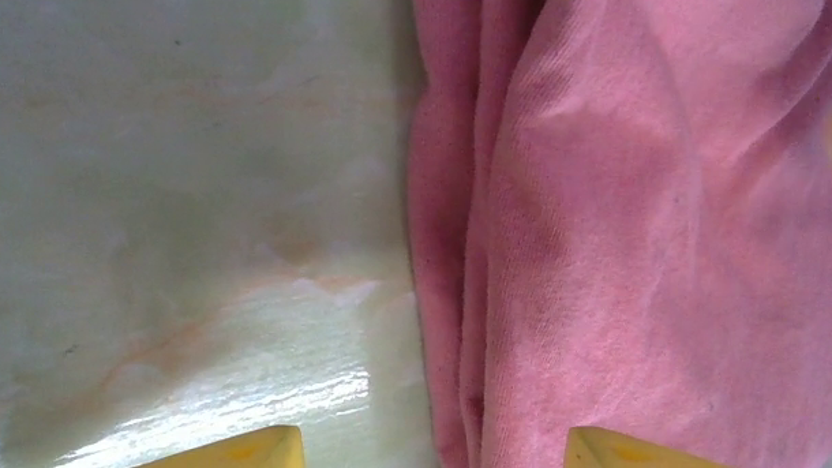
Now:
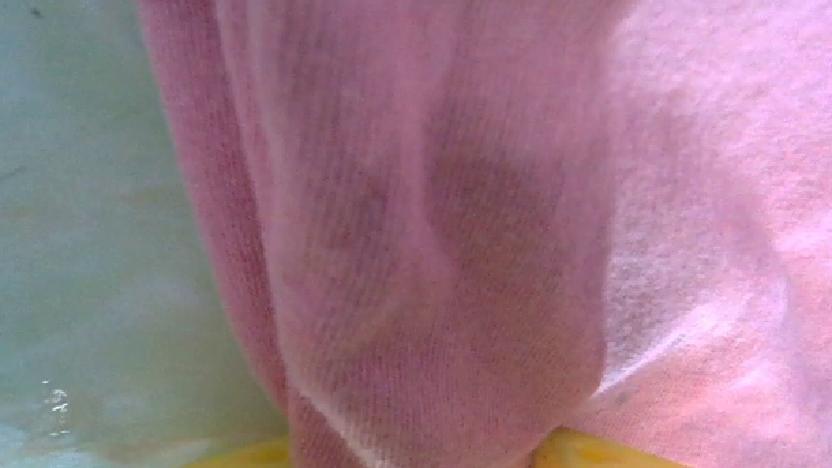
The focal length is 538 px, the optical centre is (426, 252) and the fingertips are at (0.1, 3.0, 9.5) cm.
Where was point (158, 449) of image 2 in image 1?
[350, 284]
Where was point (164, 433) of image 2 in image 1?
[355, 272]
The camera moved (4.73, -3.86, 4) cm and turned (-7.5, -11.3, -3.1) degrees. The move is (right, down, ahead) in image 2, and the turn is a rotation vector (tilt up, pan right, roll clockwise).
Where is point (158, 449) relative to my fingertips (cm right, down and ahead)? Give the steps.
Same point in image 1: (350, 284)
Lens distortion: small
With the camera's turn undone = (350, 284) rotated by (7.5, 11.3, 3.1) degrees = (457, 212)
Shift in x = 457 - 158 = 299 px
Pixels from centre = 457 - 426 = 31 px
Depth = (focal length * move right - pixels from centre * move ahead) / shift = (538 * 4.73 - 31 * 4) / 299 = (2544.74 - 124) / 299 = 2420.74 / 299 = 8.1 cm
Right of the camera = (x - centre x) * depth / focal length = (158 - 426) * 8.1 / 538 = -4.0 cm
Down from the camera = (y - centre y) * depth / focal length = (449 - 252) * 8.1 / 538 = 3.0 cm
From the fingertips = (right, down, depth) - fingertips = (-4.0, 3.0, 8.1) - (0.1, 3.0, 9.5) = (-4.1, 0.0, -1.4) cm
Is that point where the fingertips would close? maybe
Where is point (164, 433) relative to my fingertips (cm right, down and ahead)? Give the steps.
Same point in image 1: (355, 272)
Lens distortion: small
With the camera's turn undone = (355, 272) rotated by (7.5, 11.3, 3.1) degrees = (463, 200)
Shift in x = 463 - 164 = 299 px
Pixels from centre = 463 - 426 = 37 px
Depth = (focal length * move right - pixels from centre * move ahead) / shift = (538 * 4.73 - 37 * 4) / 299 = (2544.74 - 148) / 299 = 2396.74 / 299 = 8.0 cm
Right of the camera = (x - centre x) * depth / focal length = (164 - 426) * 8.0 / 538 = -3.9 cm
Down from the camera = (y - centre y) * depth / focal length = (433 - 252) * 8.0 / 538 = 2.7 cm
From the fingertips = (right, down, depth) - fingertips = (-3.9, 2.7, 8.0) - (0.1, 3.0, 9.5) = (-4.0, -0.3, -1.5) cm
Is that point where the fingertips would close? maybe
